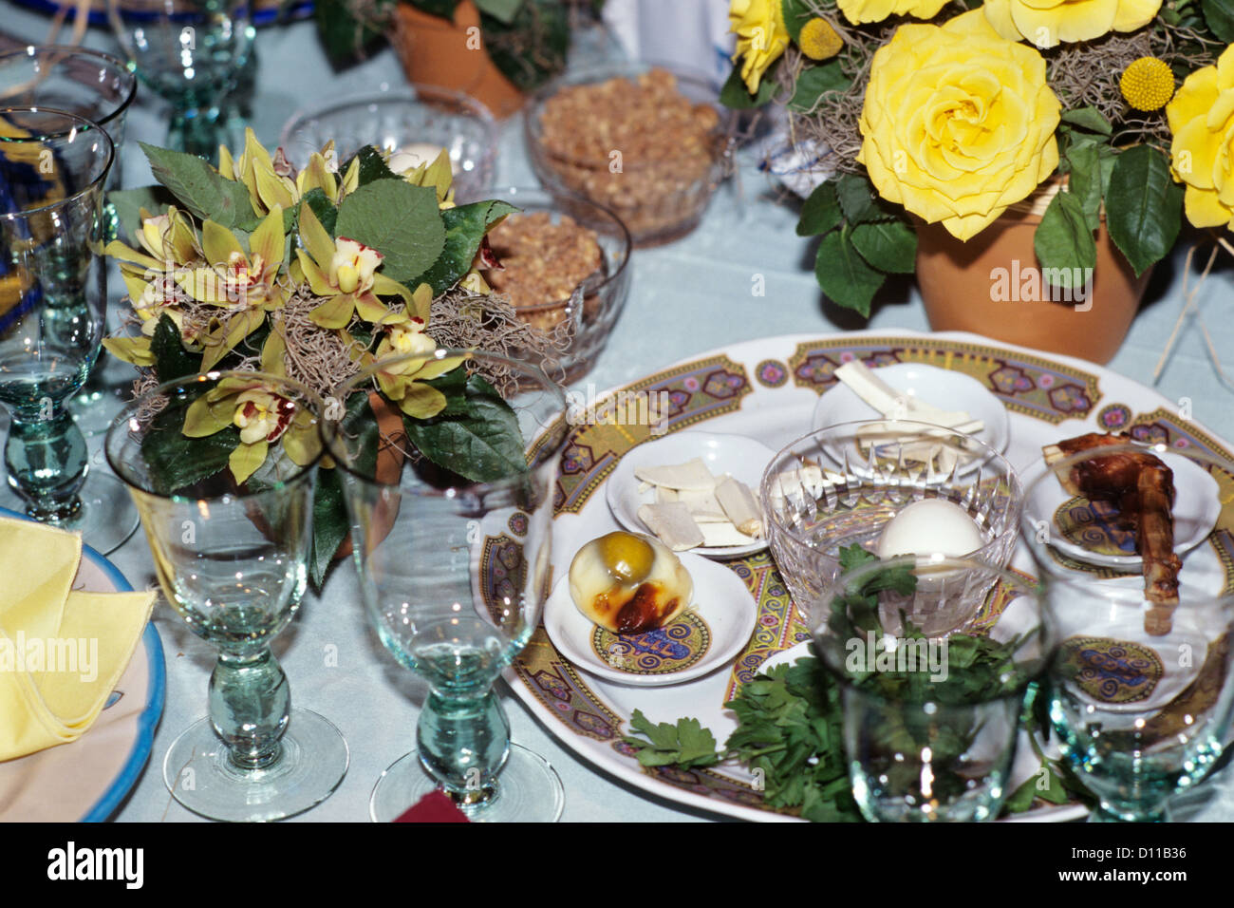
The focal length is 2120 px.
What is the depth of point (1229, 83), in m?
0.946
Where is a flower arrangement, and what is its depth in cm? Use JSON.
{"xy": [315, 312], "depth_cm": 90.0}
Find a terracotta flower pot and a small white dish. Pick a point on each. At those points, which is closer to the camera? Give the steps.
Terracotta flower pot: at (1023, 288), depth: about 105.7 cm
Small white dish: at (667, 644), depth: about 93.3 cm
Comparison: 93.3 < 105.7
Answer: small white dish
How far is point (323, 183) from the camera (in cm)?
94.1
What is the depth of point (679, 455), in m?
1.025
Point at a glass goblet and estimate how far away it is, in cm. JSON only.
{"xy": [456, 577], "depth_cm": 84.1}
